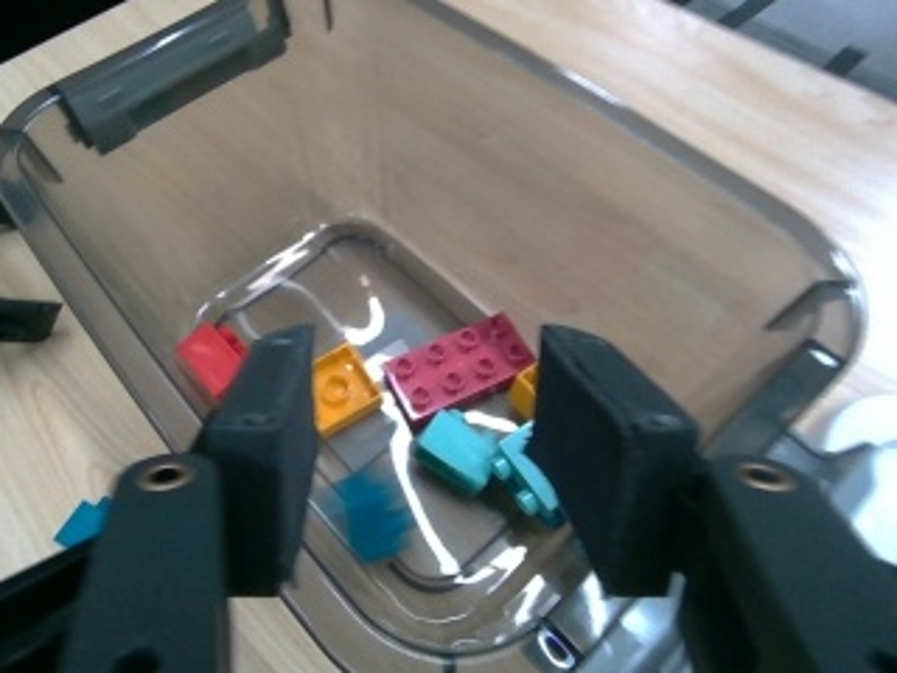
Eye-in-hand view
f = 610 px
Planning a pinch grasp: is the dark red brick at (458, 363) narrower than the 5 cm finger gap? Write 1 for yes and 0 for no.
1
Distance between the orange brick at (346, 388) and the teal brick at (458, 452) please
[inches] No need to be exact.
Around 2 in.
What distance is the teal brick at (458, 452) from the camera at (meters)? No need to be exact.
Around 0.25 m.
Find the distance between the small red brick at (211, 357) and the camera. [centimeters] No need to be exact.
Around 26 cm.
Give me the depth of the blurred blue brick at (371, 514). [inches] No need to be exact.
Around 10 in.
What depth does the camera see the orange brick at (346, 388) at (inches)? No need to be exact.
Around 11 in.
